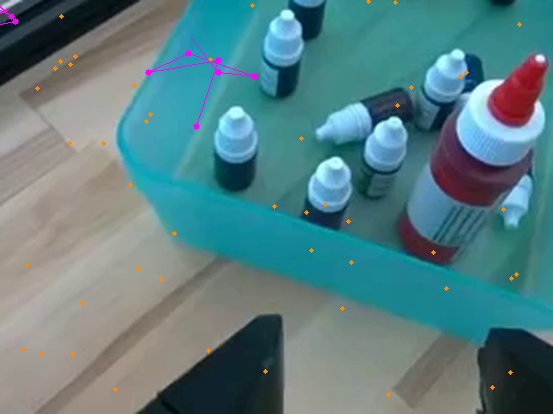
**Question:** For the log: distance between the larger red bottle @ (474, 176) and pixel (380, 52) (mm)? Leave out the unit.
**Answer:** 144

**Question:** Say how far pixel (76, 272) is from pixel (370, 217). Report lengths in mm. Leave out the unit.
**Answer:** 132

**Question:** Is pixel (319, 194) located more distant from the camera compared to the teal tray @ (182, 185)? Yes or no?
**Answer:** yes

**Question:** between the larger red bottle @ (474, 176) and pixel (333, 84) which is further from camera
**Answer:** pixel (333, 84)

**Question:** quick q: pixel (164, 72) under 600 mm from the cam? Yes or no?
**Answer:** yes

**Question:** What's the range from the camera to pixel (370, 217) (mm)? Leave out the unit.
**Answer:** 307

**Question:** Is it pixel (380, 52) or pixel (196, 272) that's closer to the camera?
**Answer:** pixel (196, 272)

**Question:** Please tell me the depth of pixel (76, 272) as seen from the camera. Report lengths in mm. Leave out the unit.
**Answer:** 287

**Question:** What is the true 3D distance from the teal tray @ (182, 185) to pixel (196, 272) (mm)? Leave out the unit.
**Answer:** 65

